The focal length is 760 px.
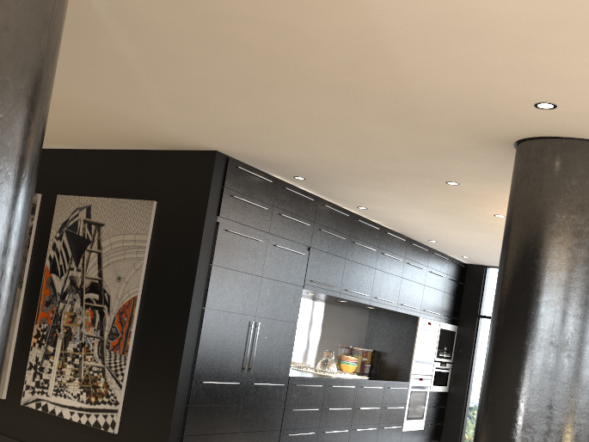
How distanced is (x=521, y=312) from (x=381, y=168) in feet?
6.01

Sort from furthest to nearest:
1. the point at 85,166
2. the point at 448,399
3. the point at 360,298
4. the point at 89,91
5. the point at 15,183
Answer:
the point at 448,399, the point at 360,298, the point at 85,166, the point at 89,91, the point at 15,183

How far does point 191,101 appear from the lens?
461 cm

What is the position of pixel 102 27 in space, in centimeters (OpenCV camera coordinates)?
(-89, -90, 357)

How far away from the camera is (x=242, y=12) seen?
3.16 m

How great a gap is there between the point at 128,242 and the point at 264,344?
147cm

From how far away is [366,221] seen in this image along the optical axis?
803cm

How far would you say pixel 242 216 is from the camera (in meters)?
6.15

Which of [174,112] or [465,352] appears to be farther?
[465,352]

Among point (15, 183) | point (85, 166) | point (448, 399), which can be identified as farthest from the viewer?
point (448, 399)

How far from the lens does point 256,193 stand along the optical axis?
631 cm

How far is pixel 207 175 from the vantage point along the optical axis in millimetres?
5854

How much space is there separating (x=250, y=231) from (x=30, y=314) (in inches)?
84.2

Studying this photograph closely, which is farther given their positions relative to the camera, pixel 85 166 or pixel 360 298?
pixel 360 298

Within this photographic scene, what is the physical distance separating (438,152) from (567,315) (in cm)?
138

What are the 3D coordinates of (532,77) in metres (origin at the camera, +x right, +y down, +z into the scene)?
(1.03, -0.61, 3.40)

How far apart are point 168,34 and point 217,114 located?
1.29m

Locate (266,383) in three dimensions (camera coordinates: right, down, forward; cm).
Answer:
(-24, 143, 658)

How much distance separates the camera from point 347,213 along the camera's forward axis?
767 centimetres

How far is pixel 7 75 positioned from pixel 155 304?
16.0ft

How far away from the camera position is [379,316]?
31.9 ft

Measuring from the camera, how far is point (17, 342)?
21.8 ft

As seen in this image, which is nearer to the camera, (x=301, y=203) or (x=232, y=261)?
(x=232, y=261)
